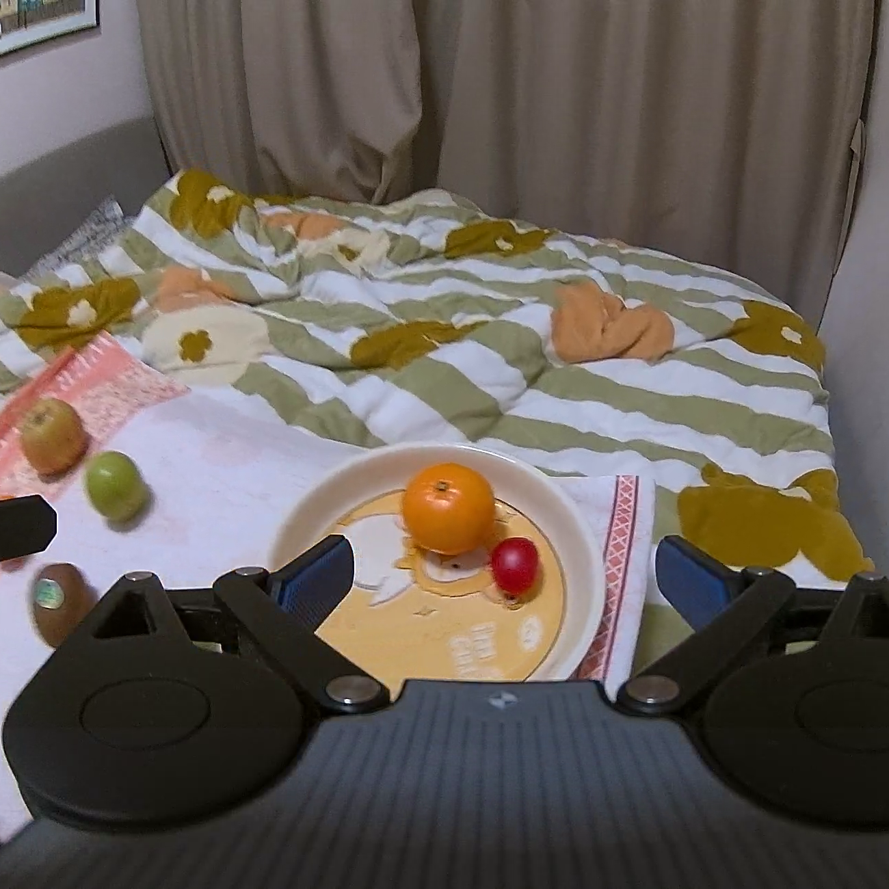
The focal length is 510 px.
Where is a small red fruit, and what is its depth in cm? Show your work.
Pixel: (515, 565)
Endpoints: (514, 537), (514, 596)
Apparent span = 596 - 537 = 59 px
Physical span ≈ 3.6 cm
Distance from the camera = focal length · physical span / apparent span = 510 · 3.6 / 59 = 31.1 cm
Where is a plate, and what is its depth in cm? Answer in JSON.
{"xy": [583, 541], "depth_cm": 30.2}
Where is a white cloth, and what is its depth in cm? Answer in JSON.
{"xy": [221, 452], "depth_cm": 38.4}
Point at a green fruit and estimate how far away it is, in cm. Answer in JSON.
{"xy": [115, 486], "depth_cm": 30.1}
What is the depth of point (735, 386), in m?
0.755
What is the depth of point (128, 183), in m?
1.222
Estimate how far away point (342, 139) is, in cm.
123.6
